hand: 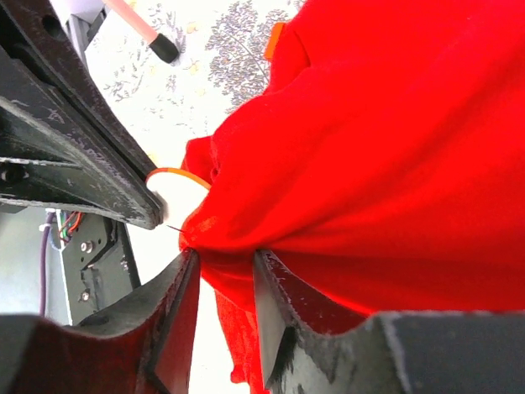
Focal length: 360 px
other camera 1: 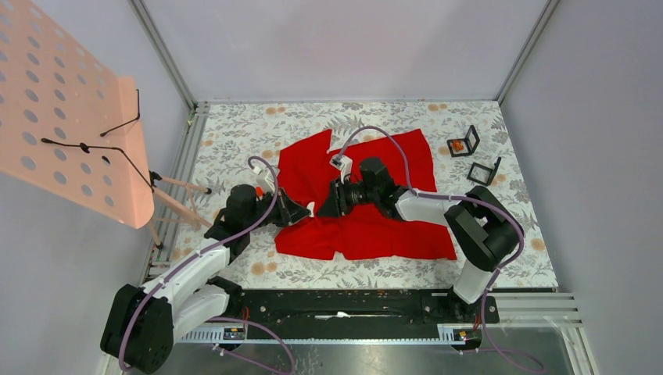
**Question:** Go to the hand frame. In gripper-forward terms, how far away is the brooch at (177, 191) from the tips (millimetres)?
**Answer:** Something like 9mm.

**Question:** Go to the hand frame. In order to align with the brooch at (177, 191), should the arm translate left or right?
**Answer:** Hmm, left.

